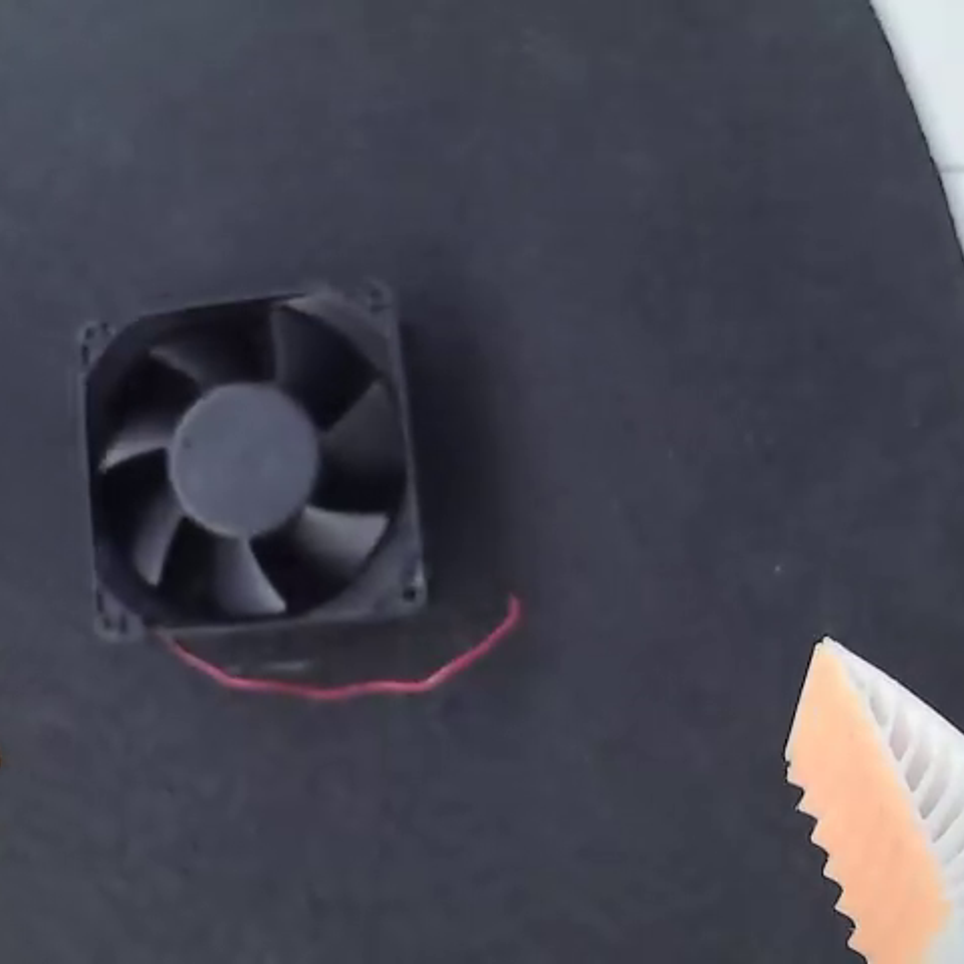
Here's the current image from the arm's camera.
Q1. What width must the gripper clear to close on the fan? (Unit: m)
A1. 0.090 metres

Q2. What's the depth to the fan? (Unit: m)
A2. 0.301 metres

